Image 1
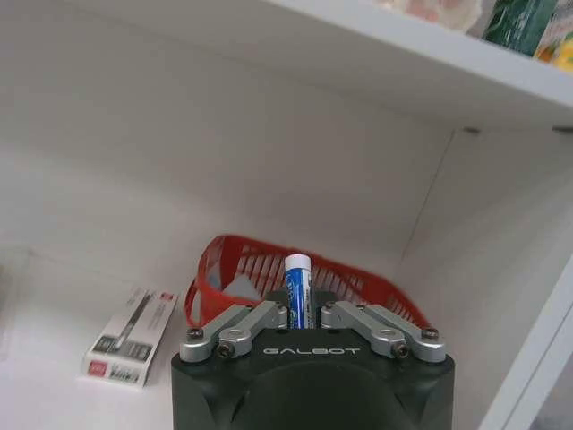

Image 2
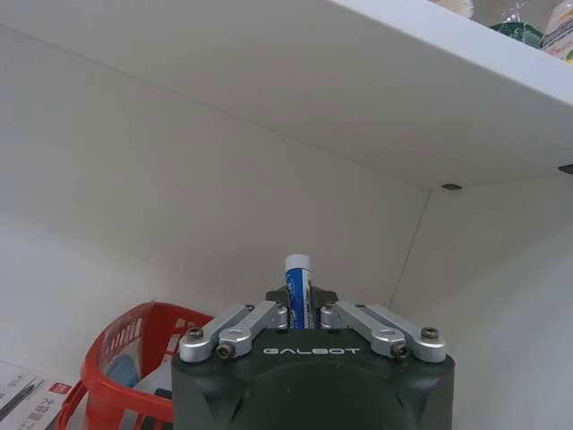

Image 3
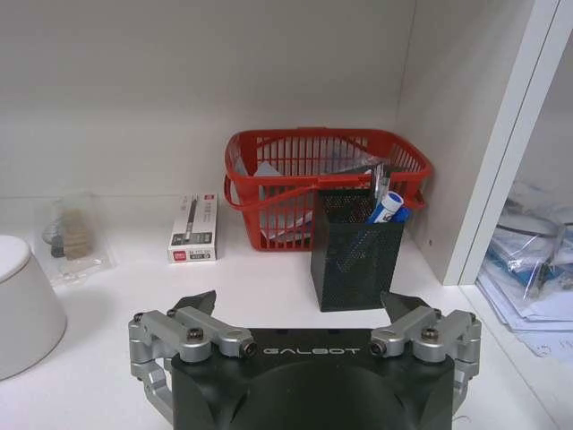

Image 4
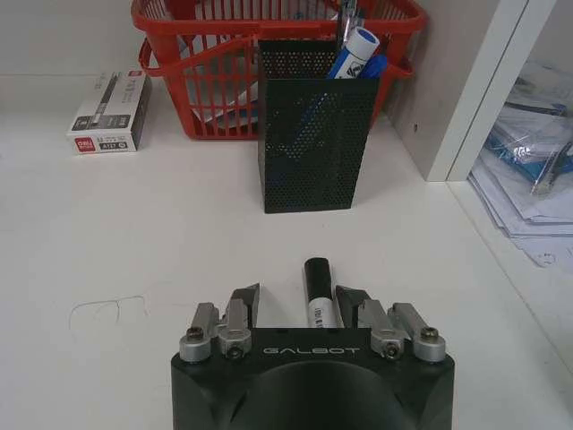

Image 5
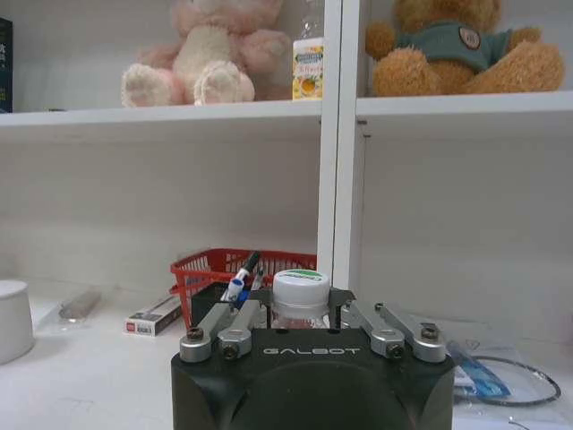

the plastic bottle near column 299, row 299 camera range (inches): 7.5
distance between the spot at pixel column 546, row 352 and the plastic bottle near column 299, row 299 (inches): 21.8
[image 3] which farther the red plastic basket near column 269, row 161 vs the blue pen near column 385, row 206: red plastic basket
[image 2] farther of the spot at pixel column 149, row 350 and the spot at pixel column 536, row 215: spot at pixel column 149, row 350
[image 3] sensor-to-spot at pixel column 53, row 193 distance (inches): 22.6
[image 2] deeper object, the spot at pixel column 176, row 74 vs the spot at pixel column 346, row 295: spot at pixel column 346, row 295
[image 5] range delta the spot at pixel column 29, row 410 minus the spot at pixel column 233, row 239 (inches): -12.8
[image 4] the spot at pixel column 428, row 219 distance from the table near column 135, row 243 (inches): 9.0
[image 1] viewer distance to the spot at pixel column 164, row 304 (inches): 16.8
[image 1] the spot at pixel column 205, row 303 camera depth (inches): 12.3
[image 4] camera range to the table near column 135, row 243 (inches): 10.2
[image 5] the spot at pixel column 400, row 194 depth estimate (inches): 24.3
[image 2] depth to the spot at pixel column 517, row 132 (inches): 7.8
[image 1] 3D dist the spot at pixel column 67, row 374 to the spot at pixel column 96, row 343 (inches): 1.3
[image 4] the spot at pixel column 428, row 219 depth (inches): 11.2
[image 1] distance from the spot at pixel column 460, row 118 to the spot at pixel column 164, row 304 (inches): 15.4
